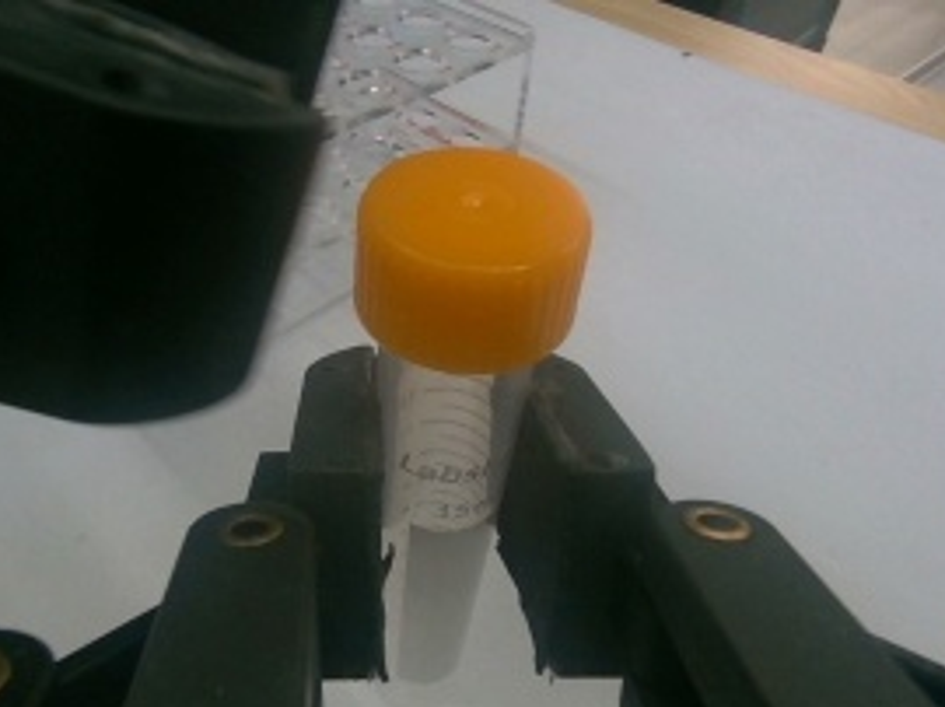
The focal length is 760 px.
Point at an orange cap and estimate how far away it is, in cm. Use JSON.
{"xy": [474, 222], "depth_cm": 5.8}
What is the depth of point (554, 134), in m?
0.35
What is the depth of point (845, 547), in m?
0.21
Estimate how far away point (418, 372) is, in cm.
6.5
